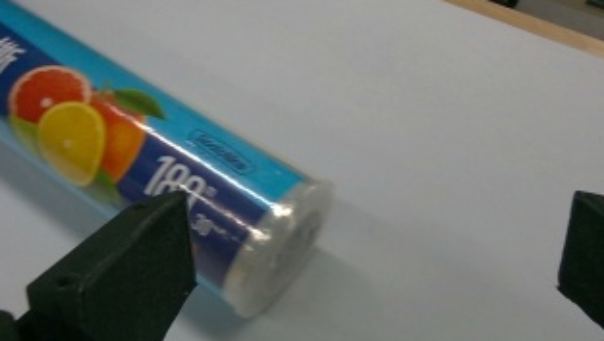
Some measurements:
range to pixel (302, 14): 34.4 cm.
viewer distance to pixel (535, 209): 21.9 cm.
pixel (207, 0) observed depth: 34.3 cm.
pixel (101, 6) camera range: 31.9 cm.
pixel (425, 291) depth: 17.9 cm.
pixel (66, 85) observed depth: 16.5 cm.
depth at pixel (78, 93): 16.2 cm.
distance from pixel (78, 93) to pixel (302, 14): 22.2 cm.
